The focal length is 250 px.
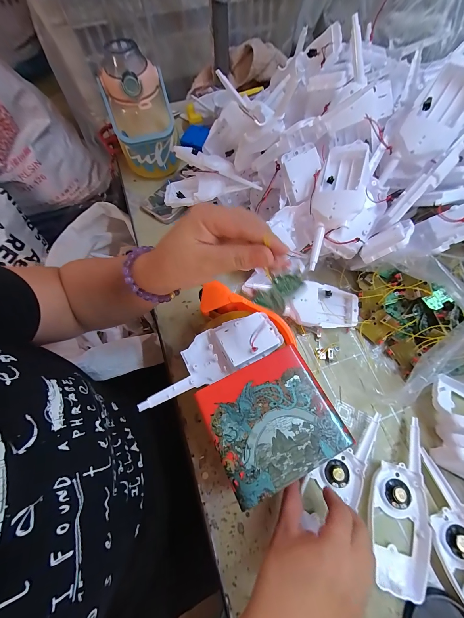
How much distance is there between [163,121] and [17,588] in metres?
0.61

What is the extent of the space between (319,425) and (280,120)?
36.3cm

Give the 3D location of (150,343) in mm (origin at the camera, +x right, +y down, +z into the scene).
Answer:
(-144, 61, 430)

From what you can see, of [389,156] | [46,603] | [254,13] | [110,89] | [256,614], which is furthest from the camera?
[254,13]

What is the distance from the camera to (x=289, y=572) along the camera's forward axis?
19.0 cm

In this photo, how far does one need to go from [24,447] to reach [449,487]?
0.42 m

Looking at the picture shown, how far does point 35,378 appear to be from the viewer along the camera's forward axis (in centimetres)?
21.3

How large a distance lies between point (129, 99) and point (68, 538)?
1.779 feet

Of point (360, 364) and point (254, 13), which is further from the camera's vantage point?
point (254, 13)

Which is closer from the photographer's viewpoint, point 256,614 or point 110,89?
point 256,614

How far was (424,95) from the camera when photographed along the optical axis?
303 millimetres

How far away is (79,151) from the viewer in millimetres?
797

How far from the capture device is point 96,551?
0.634 ft

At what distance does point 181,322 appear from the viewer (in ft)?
1.23

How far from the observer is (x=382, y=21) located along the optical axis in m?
0.48

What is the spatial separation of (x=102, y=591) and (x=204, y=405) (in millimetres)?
151

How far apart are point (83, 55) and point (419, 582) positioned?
43.89 inches

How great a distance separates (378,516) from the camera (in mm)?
274

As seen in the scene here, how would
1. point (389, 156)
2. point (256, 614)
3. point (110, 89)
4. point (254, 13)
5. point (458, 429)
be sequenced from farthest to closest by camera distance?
point (254, 13)
point (110, 89)
point (389, 156)
point (458, 429)
point (256, 614)

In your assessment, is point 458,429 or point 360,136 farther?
point 360,136

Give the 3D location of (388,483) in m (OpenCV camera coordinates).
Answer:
(0.179, 0.201, 0.281)

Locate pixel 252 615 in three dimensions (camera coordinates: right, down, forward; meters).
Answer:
(0.015, 0.234, 0.187)

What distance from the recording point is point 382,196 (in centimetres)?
33.8
